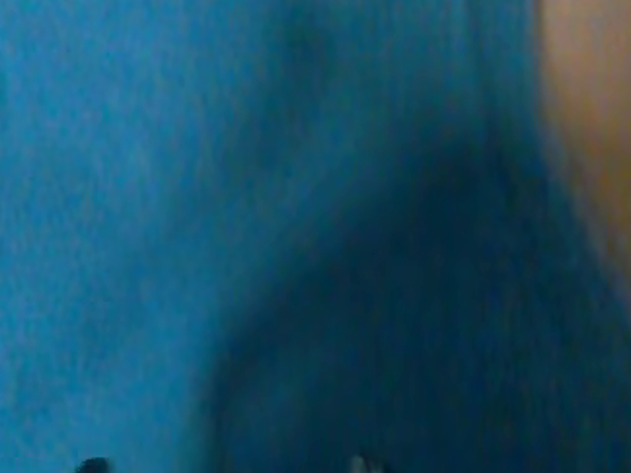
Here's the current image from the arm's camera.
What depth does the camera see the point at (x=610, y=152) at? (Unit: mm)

about 131 mm

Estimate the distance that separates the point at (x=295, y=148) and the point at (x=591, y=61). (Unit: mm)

about 60 mm

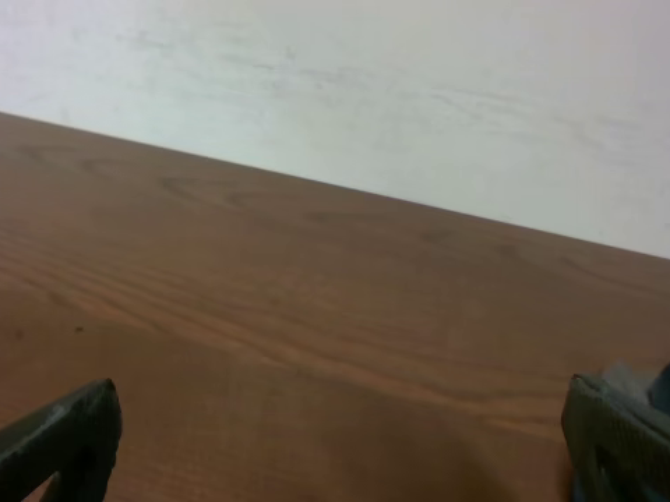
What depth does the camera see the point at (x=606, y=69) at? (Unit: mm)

about 485 mm

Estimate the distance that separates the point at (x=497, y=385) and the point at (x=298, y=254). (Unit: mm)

about 221 mm

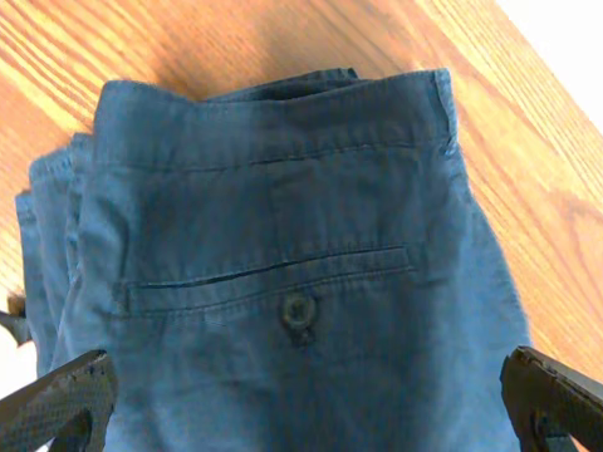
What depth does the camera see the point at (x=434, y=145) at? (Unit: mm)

about 229 mm

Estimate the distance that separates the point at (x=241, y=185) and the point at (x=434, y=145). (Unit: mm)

about 110 mm

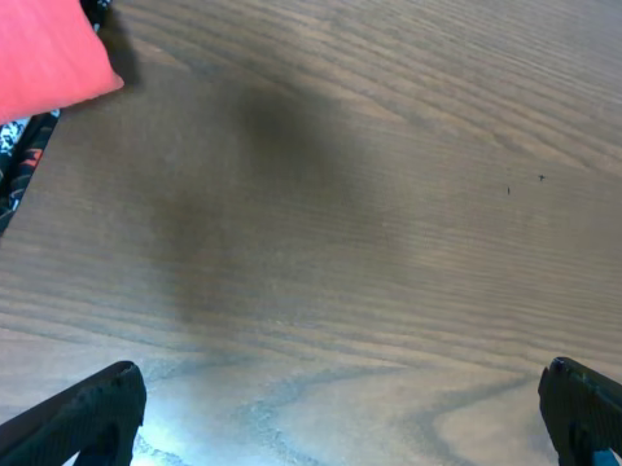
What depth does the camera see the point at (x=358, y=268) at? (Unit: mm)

about 290 mm

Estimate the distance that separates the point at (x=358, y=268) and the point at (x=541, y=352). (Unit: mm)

about 162 mm

